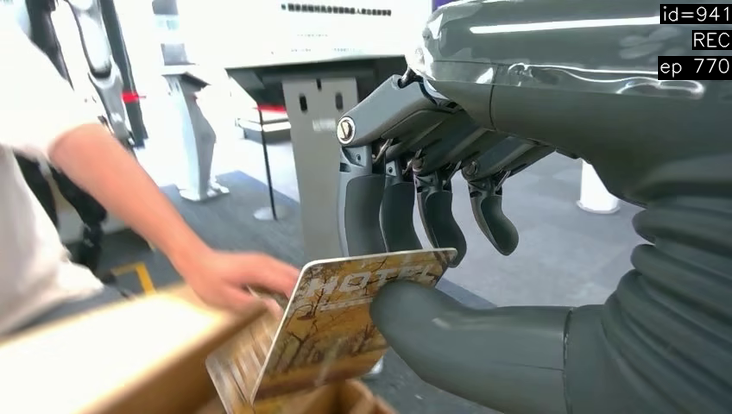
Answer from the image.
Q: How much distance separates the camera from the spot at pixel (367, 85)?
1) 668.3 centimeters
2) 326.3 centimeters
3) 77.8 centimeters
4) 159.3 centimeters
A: 3
